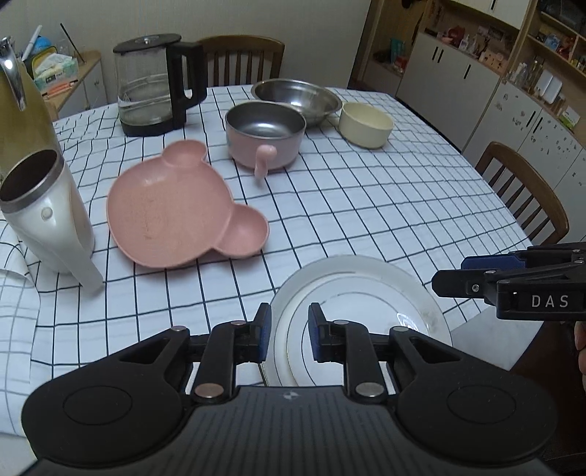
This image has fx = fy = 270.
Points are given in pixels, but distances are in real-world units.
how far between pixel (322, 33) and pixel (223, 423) Approx. 147.9 cm
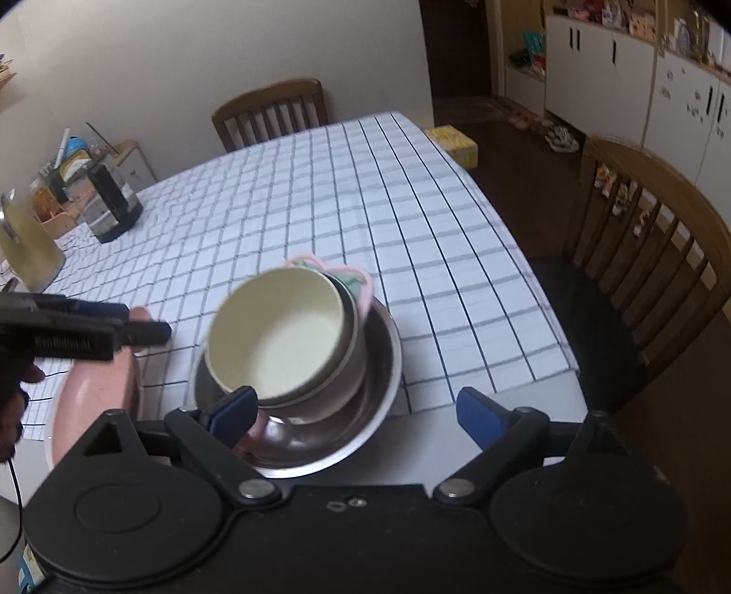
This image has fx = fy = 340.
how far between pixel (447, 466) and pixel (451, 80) Approx. 317.3 cm
